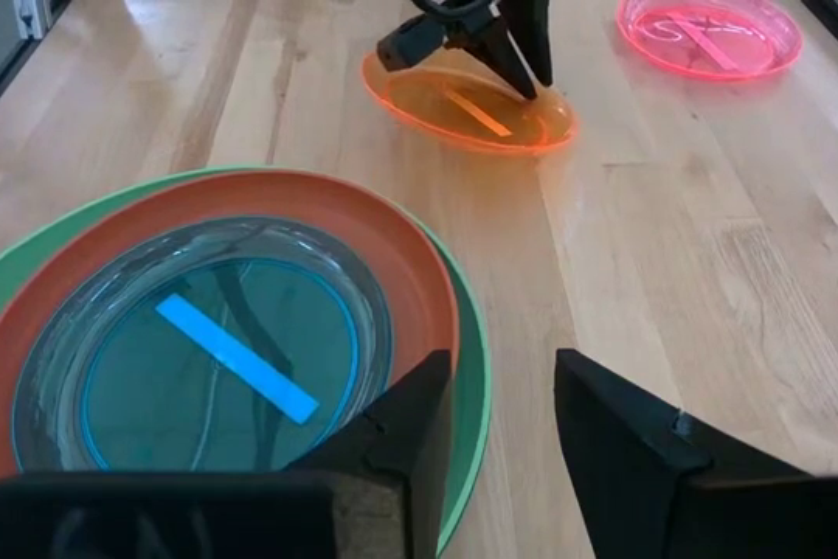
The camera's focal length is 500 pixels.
Robot, how far forward along the approach axis is the red-orange plate at (360, 233) from your fingertips?
A. 15.2 centimeters B. 9.2 centimeters
A
Is the robot's tool lined up with the red-orange plate at (360, 233), allowing 3 centimeters of error?
A. No B. Yes
A
